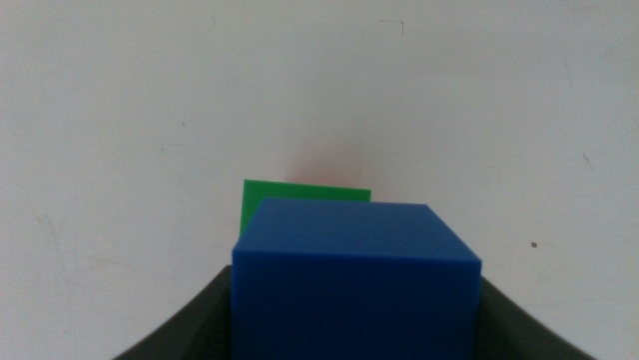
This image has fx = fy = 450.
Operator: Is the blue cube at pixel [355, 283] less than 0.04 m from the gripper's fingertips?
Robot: Yes
